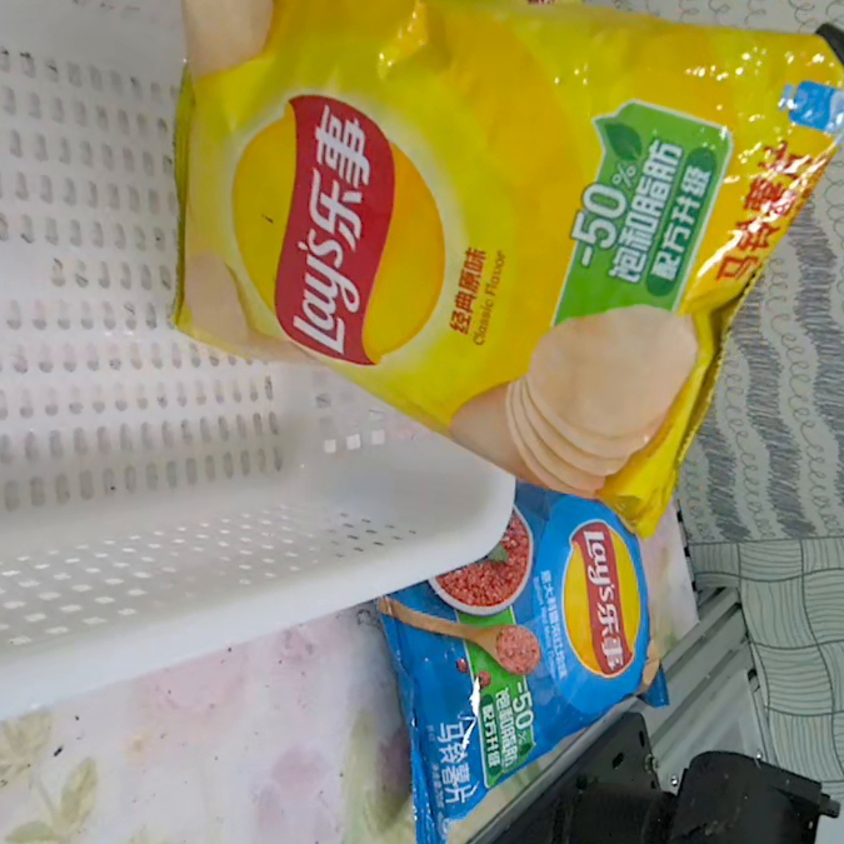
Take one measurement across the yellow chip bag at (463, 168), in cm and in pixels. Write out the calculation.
Physical size: about 16.1 cm
Opposite edges: (188, 48), (744, 292)
Size in pixels = sqrt((744 - 188)^2 + (292 - 48)^2) = 607 px
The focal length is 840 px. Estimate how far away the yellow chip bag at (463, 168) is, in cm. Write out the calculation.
Distance from the camera = focal length * physical size / size in pixels = 840 * 16.1 / 607 = 22.3 cm
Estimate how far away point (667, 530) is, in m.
0.678
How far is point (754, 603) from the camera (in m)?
0.758
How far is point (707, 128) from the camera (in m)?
0.192
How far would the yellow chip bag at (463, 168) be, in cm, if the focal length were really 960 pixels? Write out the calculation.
Distance from the camera = focal length * physical size / size in pixels = 960 * 16.1 / 607 = 25.5 cm
